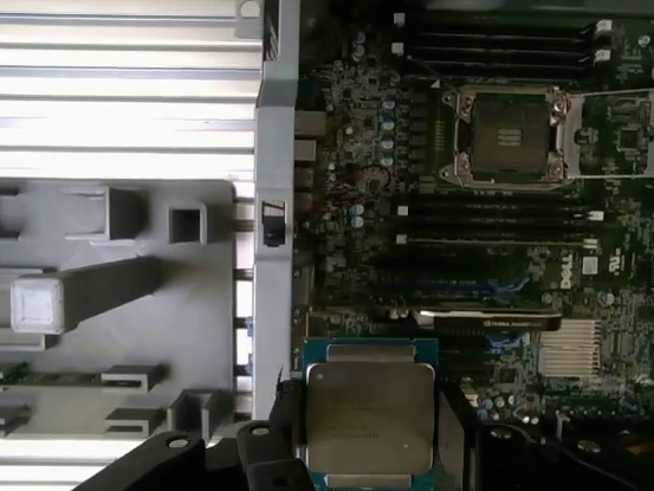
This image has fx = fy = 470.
<question>What's the range from the camera to the cpu @ column 370, row 420? Roughly is fine. Reply in plain English.</question>
<answer>The cpu @ column 370, row 420 lies at roughly 156 millimeters from the camera.</answer>
<question>Where along the depth axis is pixel column 580, row 435, counting from the camera? Roughly is fine. Reply in plain English.</question>
<answer>The camera is separated from pixel column 580, row 435 by 356 millimeters.</answer>
<question>Give the depth of pixel column 114, row 467 relative to the camera. Roughly is fine. Reply in plain English.</question>
<answer>Looking through the camera, pixel column 114, row 467 is about 89 millimeters away.</answer>
<question>Next, the distance between pixel column 376, row 78 and the cpu @ column 370, row 420. Roughly is fine. Reply in plain English.</question>
<answer>The direct distance between pixel column 376, row 78 and the cpu @ column 370, row 420 works out to 266 millimeters.</answer>
<question>How far away does pixel column 290, row 325 sit from the point where this was shot? Roughly is fine. Reply in plain English.</question>
<answer>The distance between the camera and pixel column 290, row 325 comes out to 206 millimeters.</answer>
<question>Find the distance between pixel column 114, row 467 and pixel column 382, row 96. Roughly is fine. Reply in plain English.</question>
<answer>Pixel column 382, row 96 lies at a distance from pixel column 114, row 467 of about 313 millimeters.</answer>
